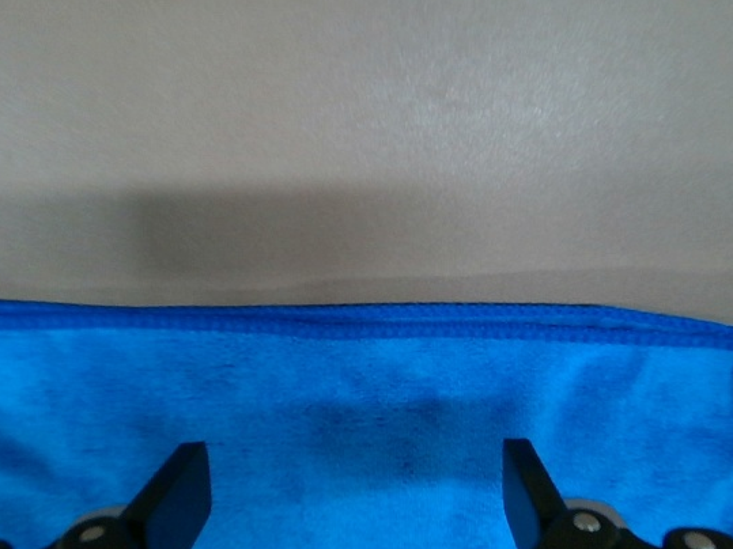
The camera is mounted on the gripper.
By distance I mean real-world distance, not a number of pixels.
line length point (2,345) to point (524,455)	17.2 cm
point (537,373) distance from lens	17.8 cm
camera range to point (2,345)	18.2 cm
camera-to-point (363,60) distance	16.4 cm
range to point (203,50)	16.4 cm
